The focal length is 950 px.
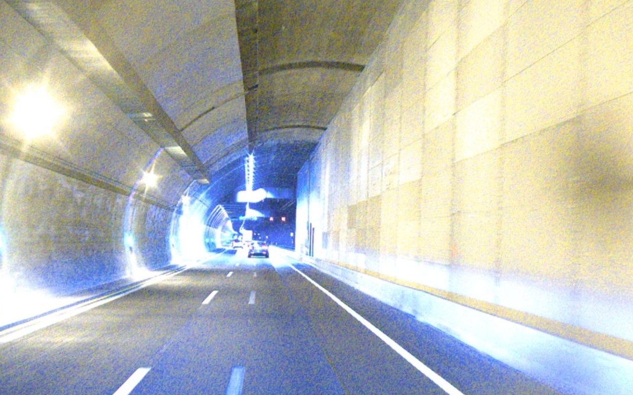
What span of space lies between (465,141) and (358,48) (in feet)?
50.3

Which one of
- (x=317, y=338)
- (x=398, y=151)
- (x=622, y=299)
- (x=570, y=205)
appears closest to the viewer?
(x=622, y=299)

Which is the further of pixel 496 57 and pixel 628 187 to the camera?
pixel 496 57

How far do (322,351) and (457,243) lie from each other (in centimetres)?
703

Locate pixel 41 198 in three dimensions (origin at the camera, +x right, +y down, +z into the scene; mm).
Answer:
(-6612, 26, 22557)

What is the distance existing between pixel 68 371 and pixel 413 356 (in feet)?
15.4

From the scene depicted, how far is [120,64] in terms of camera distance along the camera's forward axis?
21.3 metres

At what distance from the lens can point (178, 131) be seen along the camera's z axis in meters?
36.8

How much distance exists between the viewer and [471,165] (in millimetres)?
18556

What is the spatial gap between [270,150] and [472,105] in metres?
52.0

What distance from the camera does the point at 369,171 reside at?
3626 cm

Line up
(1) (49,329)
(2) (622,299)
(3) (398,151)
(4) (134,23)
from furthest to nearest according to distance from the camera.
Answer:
(3) (398,151)
(4) (134,23)
(1) (49,329)
(2) (622,299)

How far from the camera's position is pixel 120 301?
24.1 meters

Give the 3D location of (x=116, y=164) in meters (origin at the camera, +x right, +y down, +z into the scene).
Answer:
(-6.57, -1.05, 31.02)

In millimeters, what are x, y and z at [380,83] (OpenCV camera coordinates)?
(2266, -3834, 33633)

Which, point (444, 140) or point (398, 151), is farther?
point (398, 151)

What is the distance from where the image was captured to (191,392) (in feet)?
31.4

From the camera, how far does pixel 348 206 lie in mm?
43924

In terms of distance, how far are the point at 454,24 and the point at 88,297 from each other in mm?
11334

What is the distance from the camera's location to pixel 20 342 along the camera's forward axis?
45.6 ft

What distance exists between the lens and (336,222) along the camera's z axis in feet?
164

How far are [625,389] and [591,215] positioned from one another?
12.4 feet
